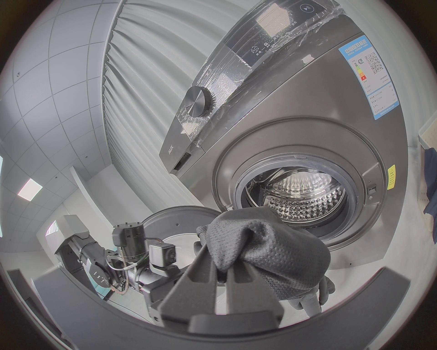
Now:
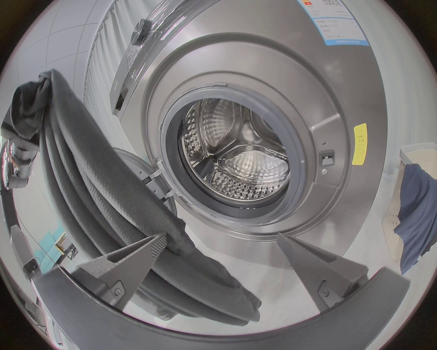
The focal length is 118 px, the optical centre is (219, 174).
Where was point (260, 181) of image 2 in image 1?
[313, 194]
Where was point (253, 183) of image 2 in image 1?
[307, 197]
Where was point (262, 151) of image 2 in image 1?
[307, 171]
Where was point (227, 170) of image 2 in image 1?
[278, 193]
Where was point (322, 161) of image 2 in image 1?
[369, 192]
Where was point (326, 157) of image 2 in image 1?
[371, 189]
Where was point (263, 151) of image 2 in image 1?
[308, 171]
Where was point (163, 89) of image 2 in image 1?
[236, 157]
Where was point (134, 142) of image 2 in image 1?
[199, 195]
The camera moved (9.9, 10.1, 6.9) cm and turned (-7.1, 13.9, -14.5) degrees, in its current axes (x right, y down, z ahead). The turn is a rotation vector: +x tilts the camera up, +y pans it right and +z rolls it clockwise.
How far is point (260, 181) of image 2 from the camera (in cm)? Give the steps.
In image 1: (313, 194)
Lens distortion: too large to triangulate
Estimated depth ≈ 50.2 cm
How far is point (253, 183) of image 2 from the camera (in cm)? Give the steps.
In image 1: (307, 197)
Lens distortion: too large to triangulate
Estimated depth ≈ 51.3 cm
